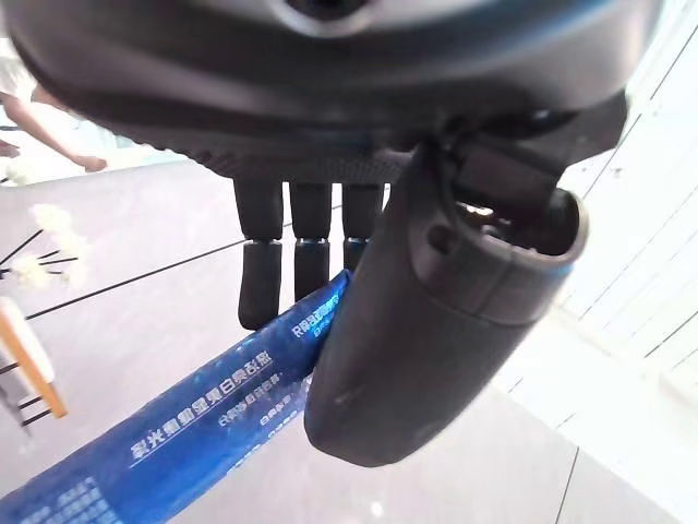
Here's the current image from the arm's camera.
1. Which object has the greater depth, pixel (179, 310) or pixel (203, 384)? Reply in plain English.
In this photo, of pixel (179, 310) and pixel (203, 384), the more distant one is pixel (179, 310).
2. Find the distance between pixel (352, 177) and the camera. Reply in plain English.
The estimated depth of pixel (352, 177) from the camera is 0.098 metres.
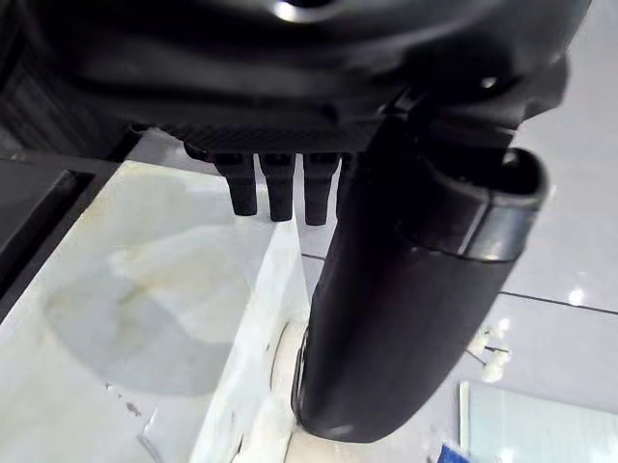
3. Which object has the greater depth, pixel (31, 220) or pixel (539, 309)? Reply in plain English.
In this photo, of pixel (31, 220) and pixel (539, 309), the more distant one is pixel (539, 309).
4. Find the distance between pixel (461, 128) and the camera. Reply in plain English.
The estimated depth of pixel (461, 128) from the camera is 0.047 metres.
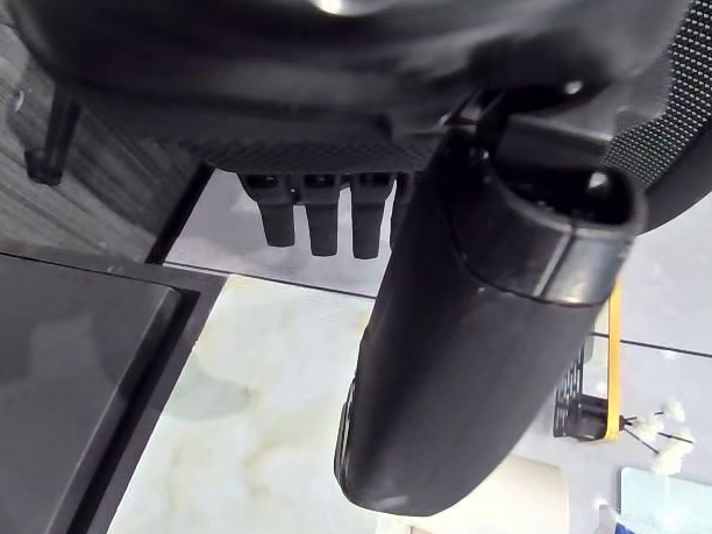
5. Which object has the greater depth, pixel (684, 355) or pixel (226, 148)? Reply in plain English.
In this photo, of pixel (684, 355) and pixel (226, 148), the more distant one is pixel (684, 355).
6. Find the distance between pixel (25, 478) and the camera. Reply in plain English.
The estimated depth of pixel (25, 478) from the camera is 0.215 metres.
